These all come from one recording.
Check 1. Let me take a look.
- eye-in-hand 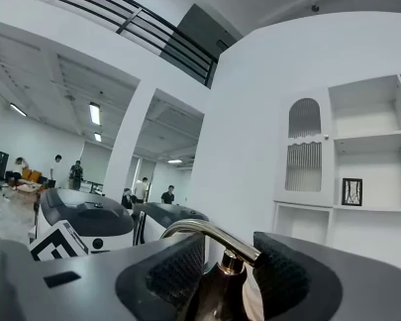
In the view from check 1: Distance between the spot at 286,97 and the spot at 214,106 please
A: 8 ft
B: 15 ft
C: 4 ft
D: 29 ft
C
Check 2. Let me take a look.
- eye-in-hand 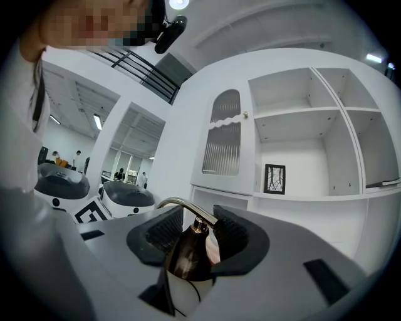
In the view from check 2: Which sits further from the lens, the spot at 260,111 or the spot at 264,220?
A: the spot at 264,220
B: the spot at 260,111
B
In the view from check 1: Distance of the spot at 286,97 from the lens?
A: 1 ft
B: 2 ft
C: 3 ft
C
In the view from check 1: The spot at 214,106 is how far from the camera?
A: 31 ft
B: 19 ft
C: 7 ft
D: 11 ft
C
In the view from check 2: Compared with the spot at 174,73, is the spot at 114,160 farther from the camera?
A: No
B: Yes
B
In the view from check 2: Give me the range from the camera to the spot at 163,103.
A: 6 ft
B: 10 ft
A
